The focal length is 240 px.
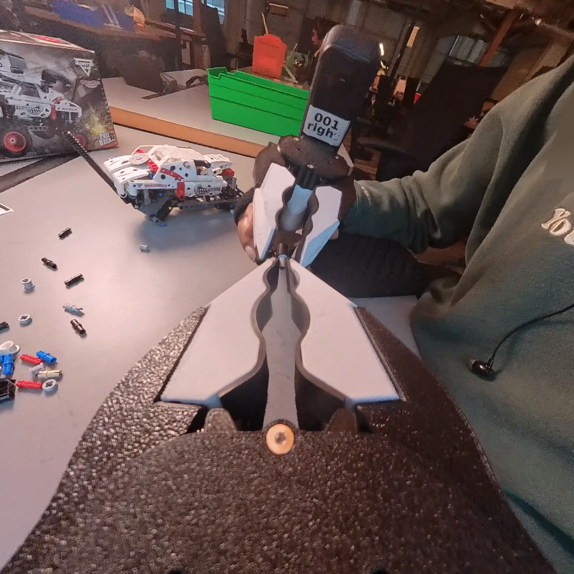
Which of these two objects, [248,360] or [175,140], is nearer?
[248,360]

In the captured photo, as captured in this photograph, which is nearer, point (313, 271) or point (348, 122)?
point (348, 122)

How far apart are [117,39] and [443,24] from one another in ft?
17.49

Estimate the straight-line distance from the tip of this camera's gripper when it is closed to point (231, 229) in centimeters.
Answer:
24.6

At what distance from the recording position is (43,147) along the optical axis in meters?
0.39

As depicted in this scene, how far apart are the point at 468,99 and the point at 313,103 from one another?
1.15m

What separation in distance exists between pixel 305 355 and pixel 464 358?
23.1cm

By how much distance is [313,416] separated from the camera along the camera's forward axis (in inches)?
7.92

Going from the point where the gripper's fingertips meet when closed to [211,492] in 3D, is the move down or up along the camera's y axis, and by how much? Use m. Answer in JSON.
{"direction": "down", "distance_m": 0.052}

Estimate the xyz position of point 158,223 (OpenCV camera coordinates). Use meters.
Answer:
(-0.181, -0.089, 0.338)

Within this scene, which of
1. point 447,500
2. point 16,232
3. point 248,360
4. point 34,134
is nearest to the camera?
point 447,500

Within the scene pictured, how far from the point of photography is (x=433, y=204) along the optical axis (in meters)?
0.37

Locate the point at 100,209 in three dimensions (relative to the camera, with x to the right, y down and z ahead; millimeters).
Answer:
(-261, -109, 337)

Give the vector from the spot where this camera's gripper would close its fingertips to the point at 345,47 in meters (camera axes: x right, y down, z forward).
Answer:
(0.041, -0.154, 0.017)

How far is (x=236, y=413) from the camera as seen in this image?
0.07m

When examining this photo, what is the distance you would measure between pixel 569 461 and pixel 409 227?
313 millimetres

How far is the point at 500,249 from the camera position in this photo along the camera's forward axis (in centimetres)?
23.5

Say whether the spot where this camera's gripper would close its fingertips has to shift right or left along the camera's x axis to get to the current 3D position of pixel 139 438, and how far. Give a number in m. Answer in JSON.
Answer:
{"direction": "left", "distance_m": 0.034}

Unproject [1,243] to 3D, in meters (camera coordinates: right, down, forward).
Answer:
(-0.308, -0.047, 0.260)

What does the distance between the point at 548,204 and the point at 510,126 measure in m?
0.12

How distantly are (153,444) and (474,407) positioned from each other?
10.26 inches

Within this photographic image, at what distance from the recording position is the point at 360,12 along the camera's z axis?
439.8cm

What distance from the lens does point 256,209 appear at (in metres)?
0.18

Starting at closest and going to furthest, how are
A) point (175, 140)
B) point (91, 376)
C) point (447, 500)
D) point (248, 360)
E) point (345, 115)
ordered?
point (447, 500)
point (248, 360)
point (91, 376)
point (345, 115)
point (175, 140)

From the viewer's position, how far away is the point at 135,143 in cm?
52.3

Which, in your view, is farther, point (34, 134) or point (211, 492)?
point (34, 134)

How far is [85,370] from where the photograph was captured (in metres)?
0.19
